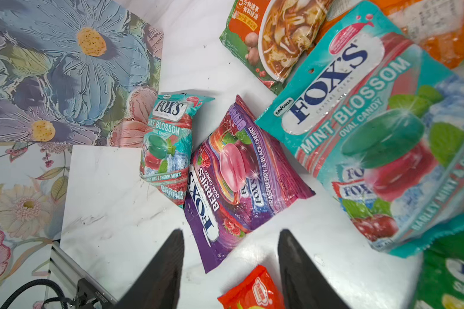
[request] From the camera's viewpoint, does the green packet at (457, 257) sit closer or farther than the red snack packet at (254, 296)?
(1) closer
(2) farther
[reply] (1) closer
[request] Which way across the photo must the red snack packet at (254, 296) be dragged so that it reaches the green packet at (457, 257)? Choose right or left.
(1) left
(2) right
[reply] (2) right
